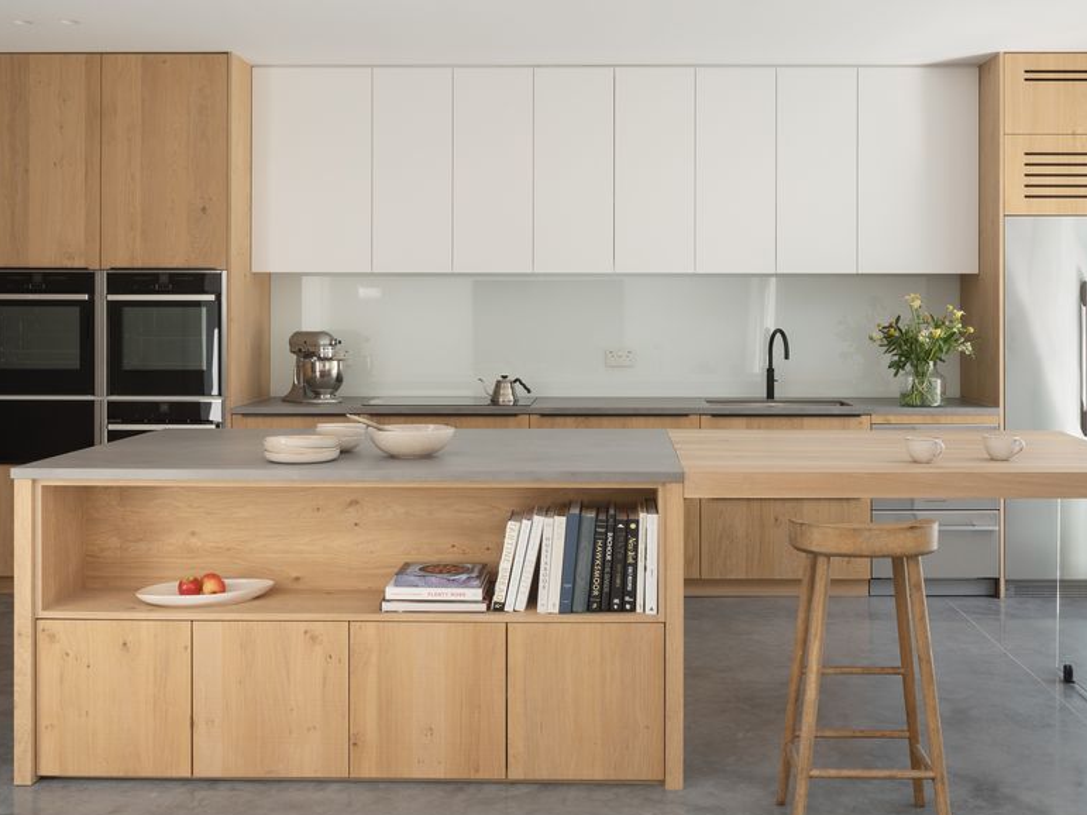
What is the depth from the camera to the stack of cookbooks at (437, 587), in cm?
352.5
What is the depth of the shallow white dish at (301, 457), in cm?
350.4
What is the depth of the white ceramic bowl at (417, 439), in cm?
358.0
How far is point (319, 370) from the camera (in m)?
6.520
